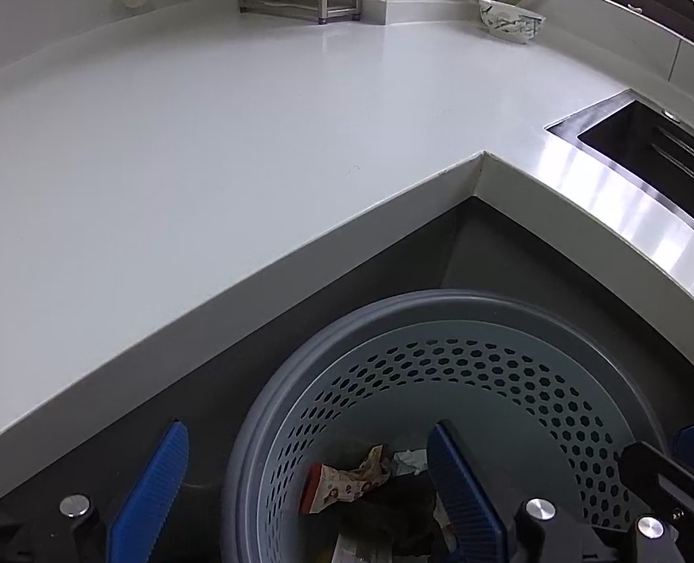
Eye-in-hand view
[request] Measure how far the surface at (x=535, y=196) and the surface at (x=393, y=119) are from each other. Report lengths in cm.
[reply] about 11.1 centimetres
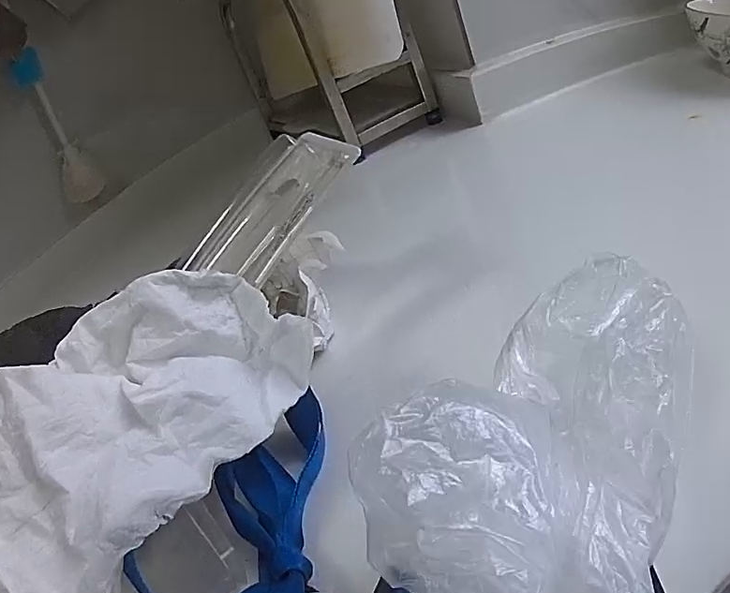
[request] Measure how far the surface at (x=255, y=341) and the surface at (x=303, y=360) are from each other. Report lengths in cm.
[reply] about 1.6 centimetres
